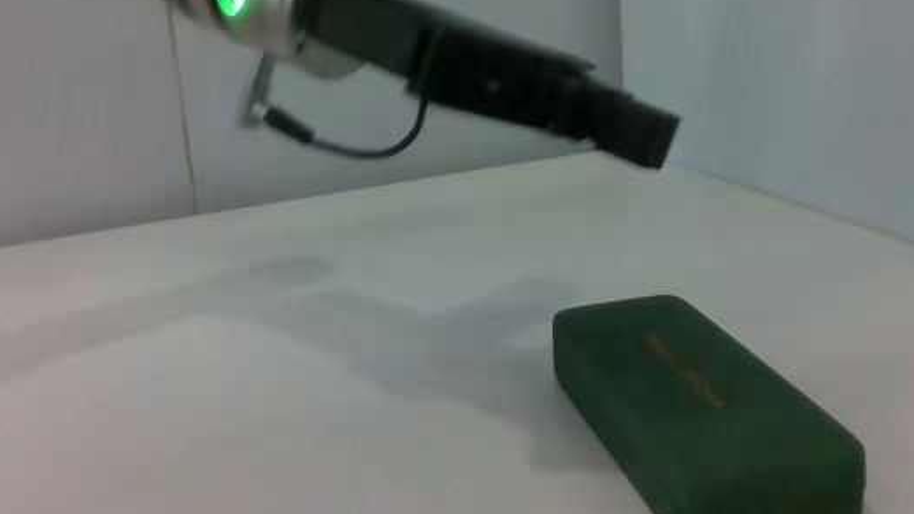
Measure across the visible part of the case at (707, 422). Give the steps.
Physical size ~ 6.8 cm
Opposite edges: (630, 480), (775, 372)
Apparent size = sqrt((775 - 630)**2 + (480 - 372)**2) = 181 px
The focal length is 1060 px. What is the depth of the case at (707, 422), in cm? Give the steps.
Depth = focal length * physical size / apparent size = 1060 * 6.8 / 181 = 39.8 cm
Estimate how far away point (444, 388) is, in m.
0.469
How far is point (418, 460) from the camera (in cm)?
41.2
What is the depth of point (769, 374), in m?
0.398
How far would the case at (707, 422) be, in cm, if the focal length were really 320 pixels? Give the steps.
Depth = focal length * physical size / apparent size = 320 * 6.8 / 181 = 12.0 cm
